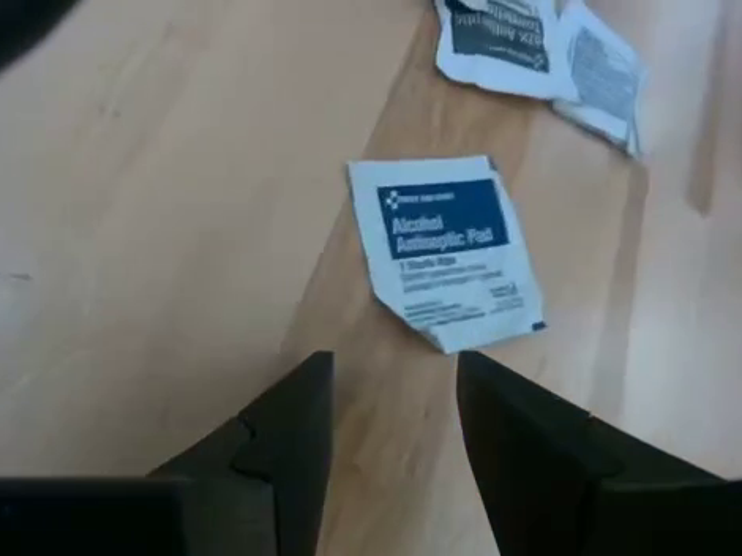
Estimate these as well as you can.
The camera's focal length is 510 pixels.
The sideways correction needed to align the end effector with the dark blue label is 1.3 cm right.
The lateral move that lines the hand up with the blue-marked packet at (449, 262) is 1.5 cm right.
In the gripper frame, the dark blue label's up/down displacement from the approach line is 2.8 cm up.
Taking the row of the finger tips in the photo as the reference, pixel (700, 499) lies below it.
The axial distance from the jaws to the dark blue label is 3.5 cm.
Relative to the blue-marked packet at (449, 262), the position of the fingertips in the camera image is lower.
